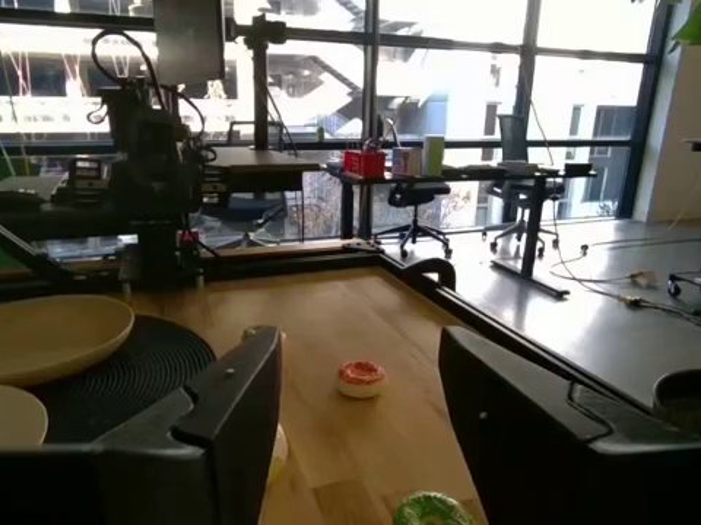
The 3D distance between the pink donut at (359,381) and the spot at pixel (463,257) comes to 378.7 cm.
The 3D distance between the spot at pixel (208,446) and the spot at pixel (165,324) comes to 56.4 cm.
The 3D distance between the spot at pixel (383,88) and the spot at pixel (374,150) comes to 126.6 cm.
The 3D distance between the spot at pixel (384,283) and the spot at pixel (32,407) comes to 51.0 cm.
